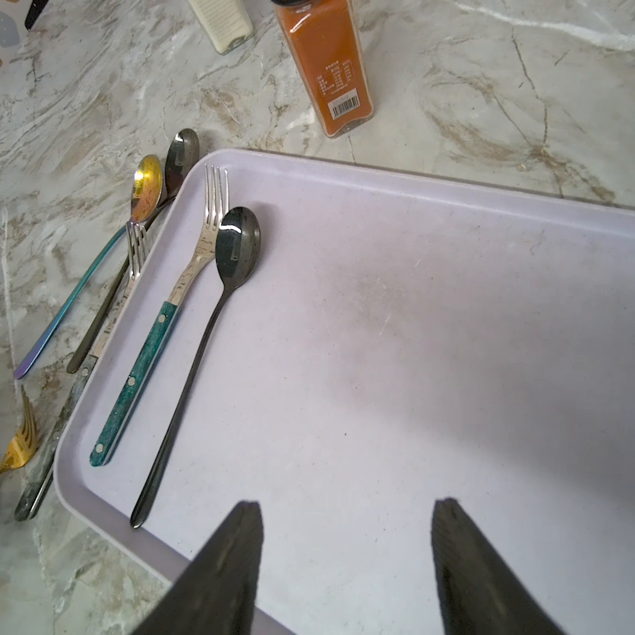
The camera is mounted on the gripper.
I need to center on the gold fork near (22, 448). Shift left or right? I'd say left.
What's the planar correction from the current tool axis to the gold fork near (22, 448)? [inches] Shift 10.0 inches to the left and 4.7 inches down.
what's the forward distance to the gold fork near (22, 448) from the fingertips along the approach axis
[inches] I'd say 5.4 inches.
